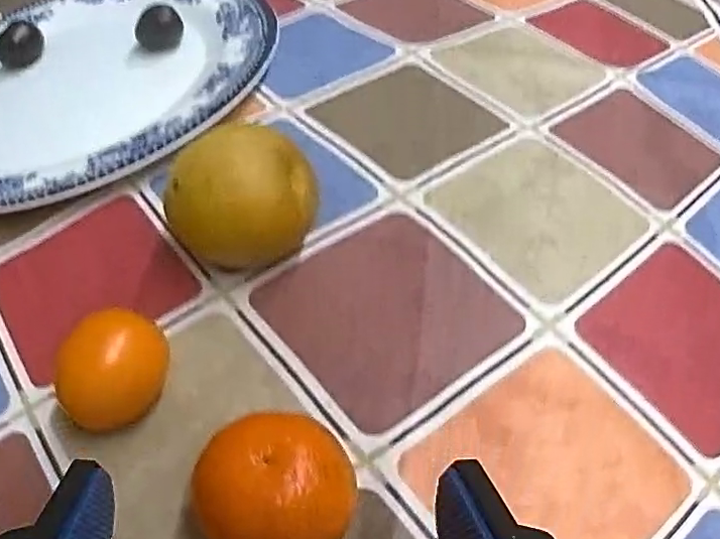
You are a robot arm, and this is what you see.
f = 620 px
If every pixel's x were replaced by width minus x, which side would the blue-rimmed white plate @ (24, 154) land on, right or left?
Right
If the image is split into two equal columns numbered 0 and 1 from the left, which holds the blue-rimmed white plate @ (24, 154), column 0 or column 1?
Column 0
